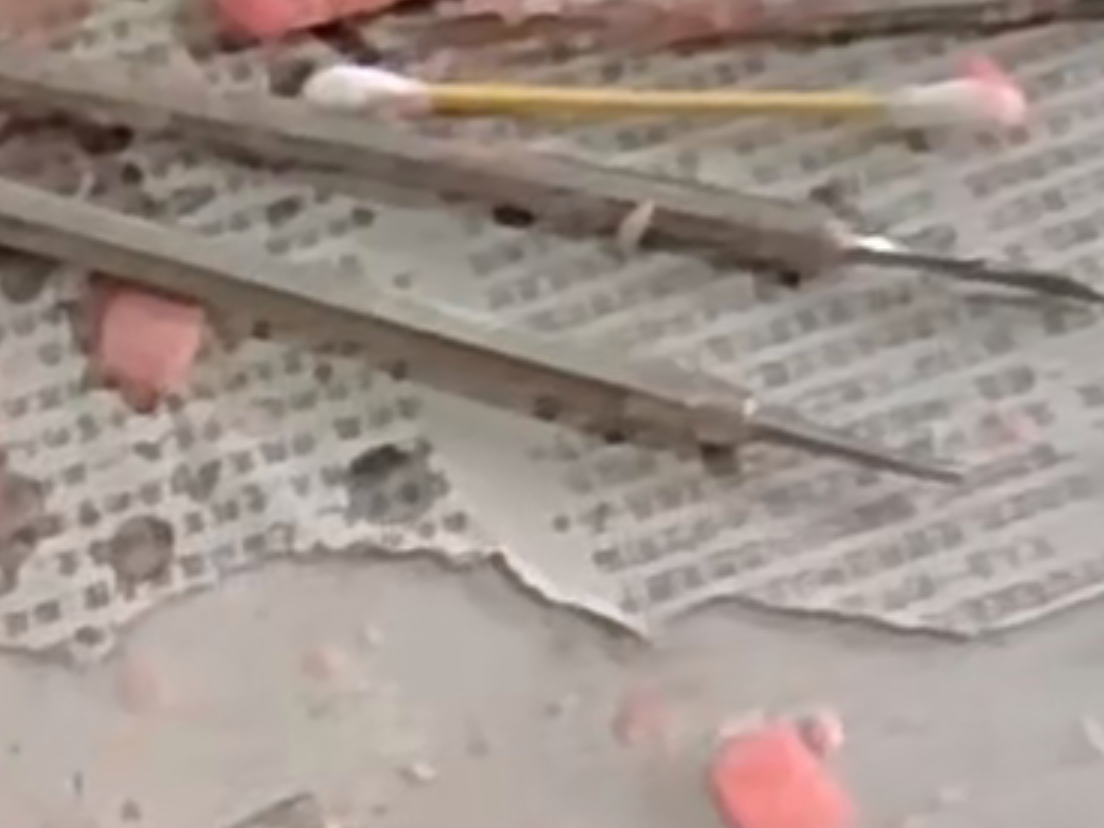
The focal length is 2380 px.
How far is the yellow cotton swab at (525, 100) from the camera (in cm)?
24.6
